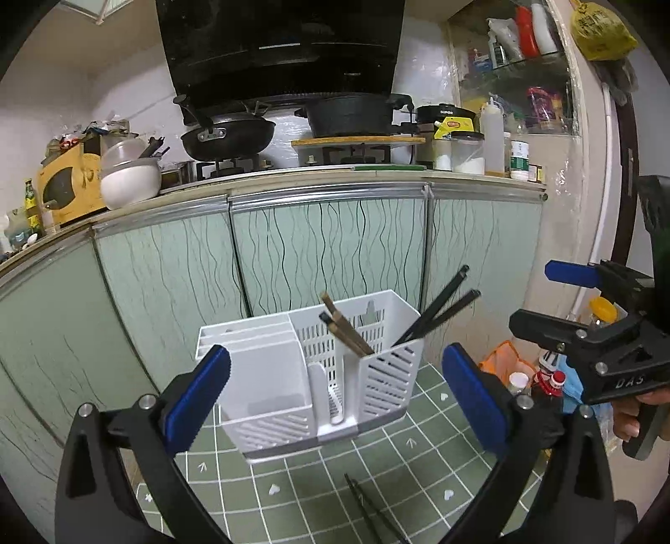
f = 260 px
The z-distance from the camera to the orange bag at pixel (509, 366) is 64.6 cm.
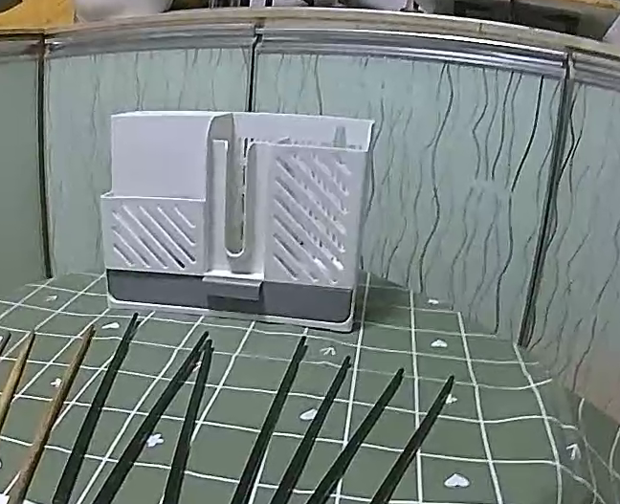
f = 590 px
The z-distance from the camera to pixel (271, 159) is 48.8 cm.
